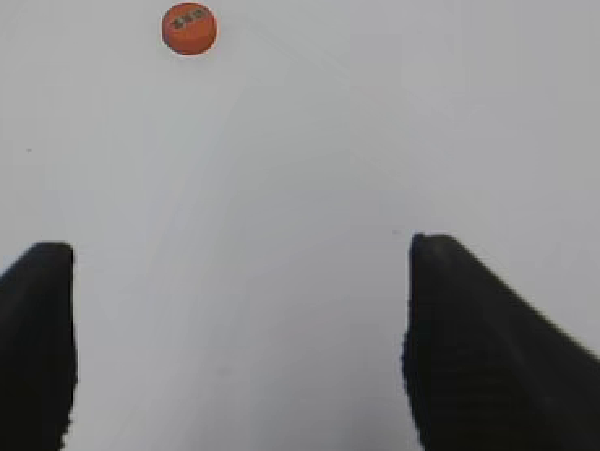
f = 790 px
Operator: How much distance separates the camera from the point at <203, 253>? In inches, please. Number only.
Robot: 14.4
Operator: How much distance separates the camera from the point at <377, 370>? In inches, please. Number only.
Robot: 13.7
Operator: How much distance separates the camera from the point at <73, 221>? In inches, please. Number only.
Robot: 14.4
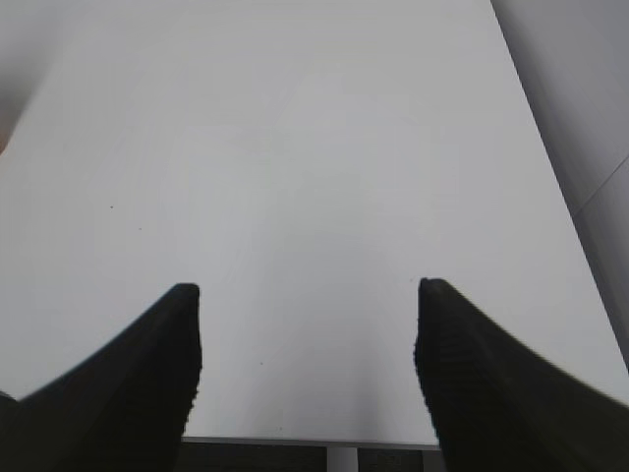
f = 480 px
Operator: How much distance separates the camera from the point at <484, 65>? In inches, please. Number only.
Robot: 21.9
Operator: How much distance separates the camera from the point at <142, 15>? In inches, please. Number only.
Robot: 21.5
Operator: How much distance separates the camera from the point at <371, 165>? In inches, please. Number only.
Robot: 17.6
